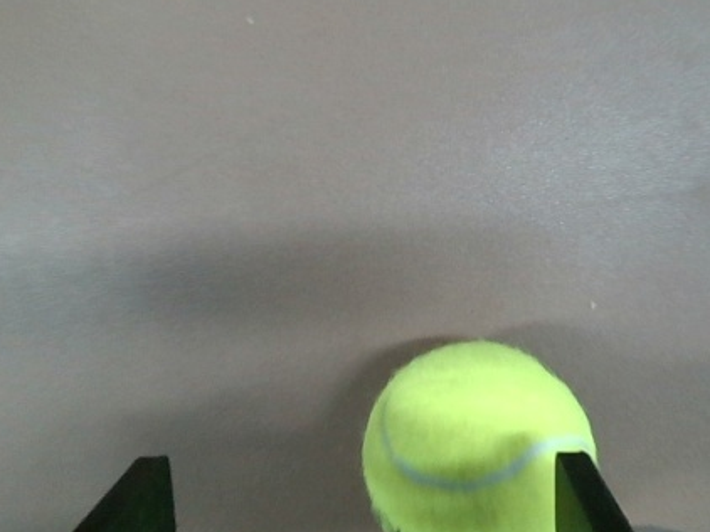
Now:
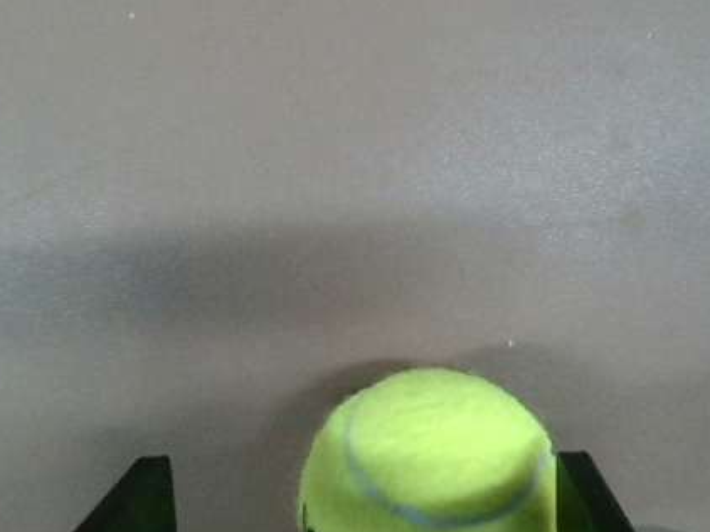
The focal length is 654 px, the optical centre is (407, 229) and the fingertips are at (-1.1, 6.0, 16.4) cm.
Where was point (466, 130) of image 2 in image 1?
[550, 115]
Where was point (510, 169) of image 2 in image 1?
[590, 149]
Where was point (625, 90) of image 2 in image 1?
[693, 76]
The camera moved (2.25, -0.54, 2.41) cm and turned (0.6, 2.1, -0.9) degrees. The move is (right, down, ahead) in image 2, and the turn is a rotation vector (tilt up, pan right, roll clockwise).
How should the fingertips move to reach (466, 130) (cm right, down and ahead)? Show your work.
Same point in image 1: (550, 115)
Lens distortion: small
Without the rotation = (550, 115) rotated by (-0.6, -2.1, 0.9) degrees = (527, 125)
Disparity in x = 527 − 466 = 61 px
Pixels from centre = 527 − 407 = 120 px
Depth = (focal length × move right − pixels from centre × move ahead) / disparity = (654 × 2.25 − 120 × 2.41) / 61 = (1471.5 − 289.2) / 61 = 1182.3 / 61 = 19.4 cm
Right of the camera = (x − centre x) × depth / focal length = (466 − 407) × 19.4 / 654 = 1.8 cm
Down from the camera = (y − centre y) × depth / focal length = (130 − 229) × 19.4 / 654 = -2.9 cm
Offset = (right, down, depth) − fingertips = (1.8, -2.9, 19.4) − (-1.1, 6.0, 16.4) = (2.9, -8.9, 3.0) cm
Would the fingertips close on that exact spot? no
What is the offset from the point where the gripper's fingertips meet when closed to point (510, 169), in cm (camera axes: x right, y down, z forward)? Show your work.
Same point in image 1: (590, 149)
Lens distortion: small
Without the rotation = (590, 149) rotated by (-0.6, -2.1, 0.9) degrees = (565, 159)
Disparity in x = 565 − 510 = 55 px
Pixels from centre = 565 − 407 = 158 px
Depth = (focal length × move right − pixels from centre × move ahead) / disparity = (654 × 2.25 − 158 × 2.41) / 55 = (1471.5 − 380.78) / 55 = 1090.72 / 55 = 19.8 cm
Right of the camera = (x − centre x) × depth / focal length = (510 − 407) × 19.8 / 654 = 3.1 cm
Down from the camera = (y − centre y) × depth / focal length = (169 − 229) × 19.8 / 654 = -1.8 cm
Offset = (right, down, depth) − fingertips = (3.1, -1.8, 19.8) − (-1.1, 6.0, 16.4) = (4.2, -7.8, 3.4) cm
Would the fingertips close on that exact spot? no
